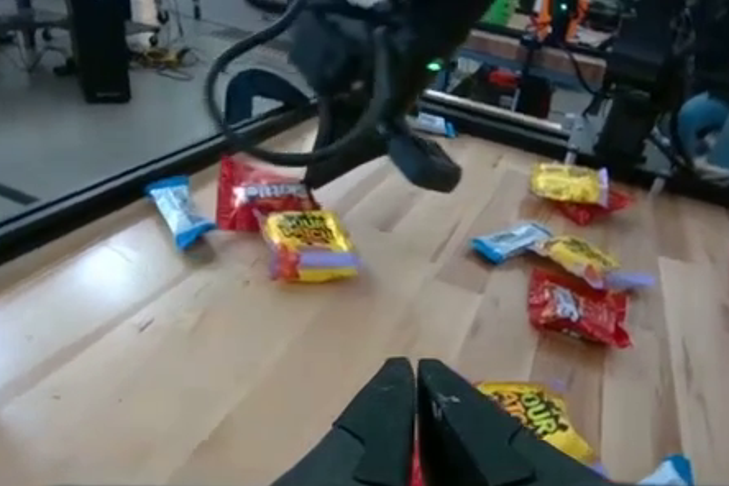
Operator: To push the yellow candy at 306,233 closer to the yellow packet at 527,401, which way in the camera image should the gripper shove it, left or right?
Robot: right
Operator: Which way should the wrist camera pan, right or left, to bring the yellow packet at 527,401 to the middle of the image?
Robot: right
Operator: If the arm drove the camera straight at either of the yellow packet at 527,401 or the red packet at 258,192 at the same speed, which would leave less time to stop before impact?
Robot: the yellow packet
